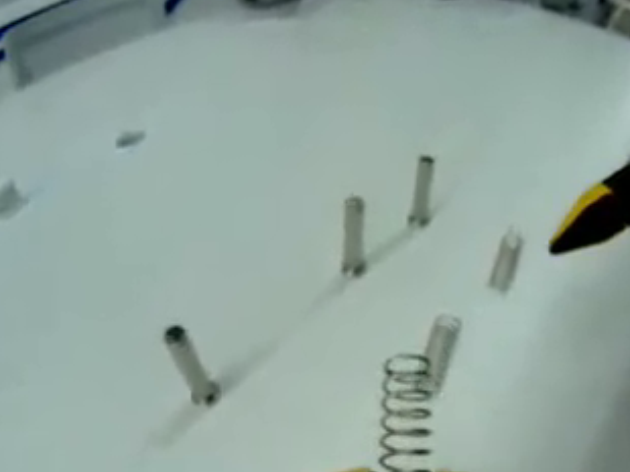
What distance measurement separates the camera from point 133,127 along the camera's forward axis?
0.51 meters

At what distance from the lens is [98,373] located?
0.24 m

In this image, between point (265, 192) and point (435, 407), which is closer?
point (435, 407)

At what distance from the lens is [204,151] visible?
44.0 cm

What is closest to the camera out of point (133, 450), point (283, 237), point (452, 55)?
point (133, 450)

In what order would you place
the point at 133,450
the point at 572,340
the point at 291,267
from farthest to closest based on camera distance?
1. the point at 291,267
2. the point at 572,340
3. the point at 133,450

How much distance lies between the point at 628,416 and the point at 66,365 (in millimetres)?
358

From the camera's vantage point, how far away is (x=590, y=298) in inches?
10.34

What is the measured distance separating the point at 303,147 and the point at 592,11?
3.16m

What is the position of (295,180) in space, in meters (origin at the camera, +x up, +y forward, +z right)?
(0.050, 0.389, -0.018)

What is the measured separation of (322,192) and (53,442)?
0.933 ft

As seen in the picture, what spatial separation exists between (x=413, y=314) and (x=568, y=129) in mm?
387

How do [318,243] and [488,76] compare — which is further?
[488,76]

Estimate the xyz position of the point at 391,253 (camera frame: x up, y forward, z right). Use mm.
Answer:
(-12, 310, 55)

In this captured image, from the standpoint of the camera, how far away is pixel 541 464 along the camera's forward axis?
0.585ft

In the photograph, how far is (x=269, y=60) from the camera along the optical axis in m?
0.68

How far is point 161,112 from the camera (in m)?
0.54

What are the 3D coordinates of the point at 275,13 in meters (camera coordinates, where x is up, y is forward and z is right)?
(0.544, 0.961, -0.116)

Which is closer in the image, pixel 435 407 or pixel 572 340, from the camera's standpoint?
pixel 435 407

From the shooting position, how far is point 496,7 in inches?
48.91

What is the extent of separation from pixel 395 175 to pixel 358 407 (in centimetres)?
23.0

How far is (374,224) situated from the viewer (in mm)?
335

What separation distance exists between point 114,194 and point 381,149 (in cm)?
26.9
